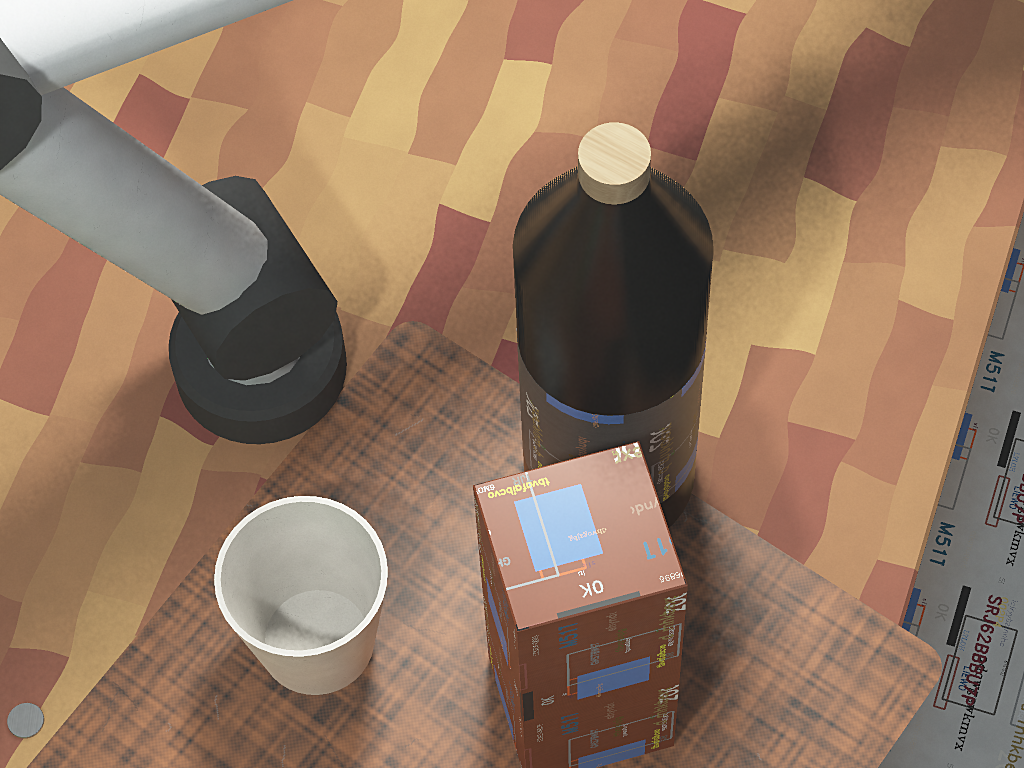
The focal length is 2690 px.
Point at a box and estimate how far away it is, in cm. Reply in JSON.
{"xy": [582, 609], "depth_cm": 112.9}
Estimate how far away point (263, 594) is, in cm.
133.1
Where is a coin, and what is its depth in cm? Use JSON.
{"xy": [25, 720], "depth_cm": 132.9}
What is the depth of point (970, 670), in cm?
198.1
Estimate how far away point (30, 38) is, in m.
1.053
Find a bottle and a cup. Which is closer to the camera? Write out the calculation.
Bottle: pixel (613, 313), depth ≈ 115.0 cm
Cup: pixel (304, 591), depth ≈ 135.4 cm
Depths: 115.0 < 135.4
Closer: bottle
